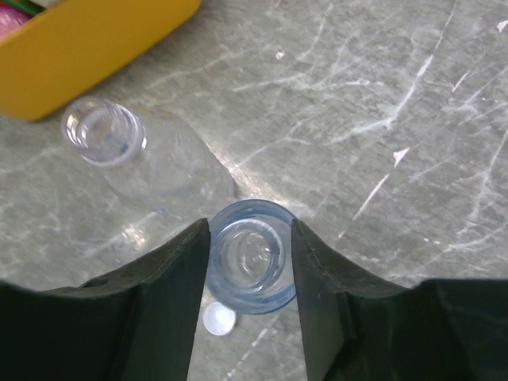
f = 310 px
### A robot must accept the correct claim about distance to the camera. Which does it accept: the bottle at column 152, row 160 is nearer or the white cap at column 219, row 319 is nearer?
the bottle is nearer

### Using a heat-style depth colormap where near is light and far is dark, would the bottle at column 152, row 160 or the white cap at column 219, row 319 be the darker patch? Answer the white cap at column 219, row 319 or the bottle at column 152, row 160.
the white cap

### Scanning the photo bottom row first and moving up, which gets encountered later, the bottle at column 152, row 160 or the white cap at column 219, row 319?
the bottle

